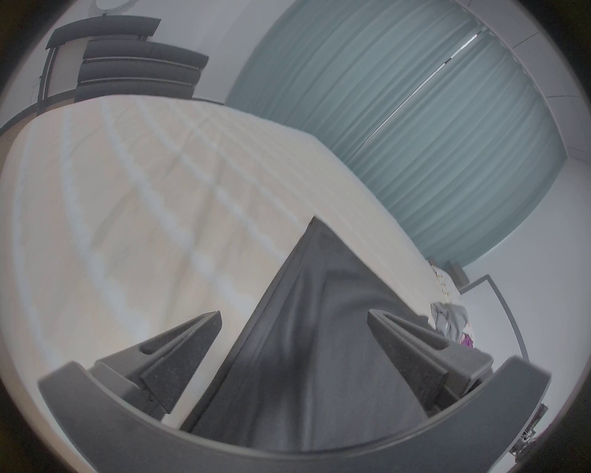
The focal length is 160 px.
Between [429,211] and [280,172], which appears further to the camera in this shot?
[429,211]

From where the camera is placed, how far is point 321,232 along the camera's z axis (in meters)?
0.260

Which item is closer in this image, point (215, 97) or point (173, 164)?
point (173, 164)

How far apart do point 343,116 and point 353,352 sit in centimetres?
160.6

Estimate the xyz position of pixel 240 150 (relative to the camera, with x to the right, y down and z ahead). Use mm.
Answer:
(-107, -172, 286)

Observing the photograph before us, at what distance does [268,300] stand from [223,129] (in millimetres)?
369

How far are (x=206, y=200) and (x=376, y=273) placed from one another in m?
0.345

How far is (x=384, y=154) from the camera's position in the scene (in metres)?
1.174

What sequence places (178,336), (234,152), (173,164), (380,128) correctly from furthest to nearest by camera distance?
(380,128)
(234,152)
(173,164)
(178,336)

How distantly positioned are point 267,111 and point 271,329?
1.920 m

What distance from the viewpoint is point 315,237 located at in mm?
242

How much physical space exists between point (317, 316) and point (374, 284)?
16.5 centimetres

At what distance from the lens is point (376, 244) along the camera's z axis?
1.414ft

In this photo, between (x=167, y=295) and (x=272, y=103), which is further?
(x=272, y=103)

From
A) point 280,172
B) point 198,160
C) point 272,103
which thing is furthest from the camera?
point 272,103

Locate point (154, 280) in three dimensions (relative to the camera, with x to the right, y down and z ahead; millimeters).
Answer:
(-107, 34, 95)

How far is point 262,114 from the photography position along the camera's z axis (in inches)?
56.68

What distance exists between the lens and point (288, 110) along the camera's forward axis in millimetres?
1324

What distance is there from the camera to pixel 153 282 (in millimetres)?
94

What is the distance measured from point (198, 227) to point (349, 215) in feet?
1.245

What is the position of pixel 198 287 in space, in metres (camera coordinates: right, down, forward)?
(-0.079, 0.042, 0.115)

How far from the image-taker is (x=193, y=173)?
0.178m

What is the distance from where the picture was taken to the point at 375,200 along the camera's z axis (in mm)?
933
